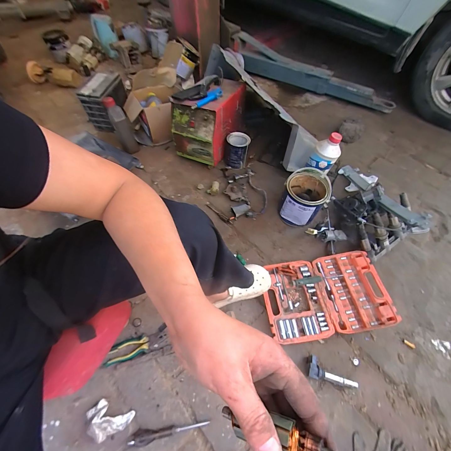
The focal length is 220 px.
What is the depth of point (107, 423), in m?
0.562
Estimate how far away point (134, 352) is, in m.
0.661
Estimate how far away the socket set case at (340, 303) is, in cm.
73.6
